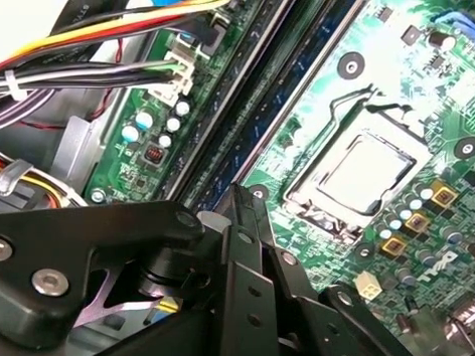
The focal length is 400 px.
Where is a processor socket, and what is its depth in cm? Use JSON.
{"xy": [374, 154], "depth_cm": 19.4}
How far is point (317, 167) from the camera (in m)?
0.200
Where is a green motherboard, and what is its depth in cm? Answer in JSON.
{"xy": [394, 174], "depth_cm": 20.0}
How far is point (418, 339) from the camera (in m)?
0.254
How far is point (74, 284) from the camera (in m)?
0.075
